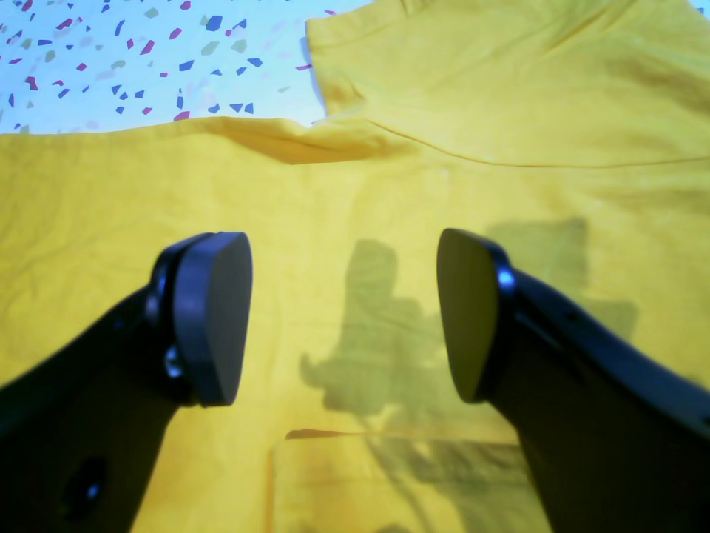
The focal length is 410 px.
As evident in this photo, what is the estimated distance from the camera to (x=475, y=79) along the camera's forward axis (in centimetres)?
23.1

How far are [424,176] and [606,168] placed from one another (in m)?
0.087

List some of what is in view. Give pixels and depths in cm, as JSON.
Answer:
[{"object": "shirt", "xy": [48, 222], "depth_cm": 27.4}]

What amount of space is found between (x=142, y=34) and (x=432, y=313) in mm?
300

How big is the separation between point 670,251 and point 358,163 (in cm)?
15.6

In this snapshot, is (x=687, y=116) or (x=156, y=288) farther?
(x=687, y=116)

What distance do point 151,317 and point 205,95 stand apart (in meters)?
0.242

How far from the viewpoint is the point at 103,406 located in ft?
0.213

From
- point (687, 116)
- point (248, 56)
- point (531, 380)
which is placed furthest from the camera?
point (248, 56)

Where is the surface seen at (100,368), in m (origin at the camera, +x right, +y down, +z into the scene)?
(-0.041, 0.017, 0.064)

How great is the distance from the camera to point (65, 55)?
0.314 metres

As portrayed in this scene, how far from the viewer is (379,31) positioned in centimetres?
25.3

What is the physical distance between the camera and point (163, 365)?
8.1 cm

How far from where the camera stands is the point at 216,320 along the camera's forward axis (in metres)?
0.085

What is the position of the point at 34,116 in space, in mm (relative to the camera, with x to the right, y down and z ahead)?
(-251, -117, 304)

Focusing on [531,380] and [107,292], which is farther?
[107,292]

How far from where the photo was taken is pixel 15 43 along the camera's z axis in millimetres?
335

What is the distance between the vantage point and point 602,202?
19.8 cm
